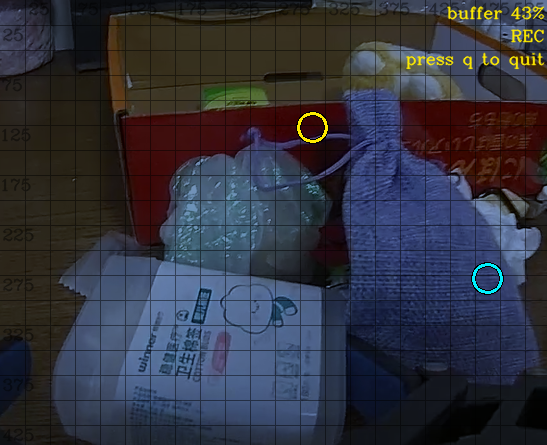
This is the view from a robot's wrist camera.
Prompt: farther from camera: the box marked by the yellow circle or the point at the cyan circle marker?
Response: The box marked by the yellow circle.

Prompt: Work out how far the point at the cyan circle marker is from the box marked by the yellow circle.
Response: Approximately 10.1 centimetres.

